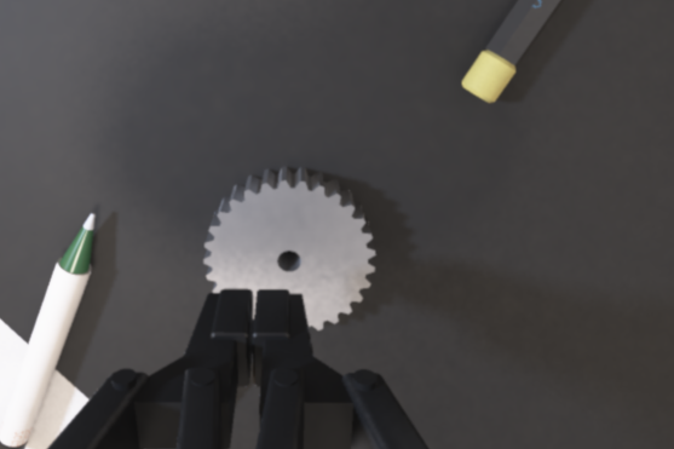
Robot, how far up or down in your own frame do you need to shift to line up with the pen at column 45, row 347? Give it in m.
0.037 down
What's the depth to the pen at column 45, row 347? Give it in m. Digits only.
0.195
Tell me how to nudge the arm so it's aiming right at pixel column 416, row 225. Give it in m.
0.049 to the right, then 0.003 up
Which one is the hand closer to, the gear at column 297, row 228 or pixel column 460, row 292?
gear at column 297, row 228
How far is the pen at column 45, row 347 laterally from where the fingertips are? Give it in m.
0.072 to the left
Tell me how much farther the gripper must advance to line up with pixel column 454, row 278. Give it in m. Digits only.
0.044
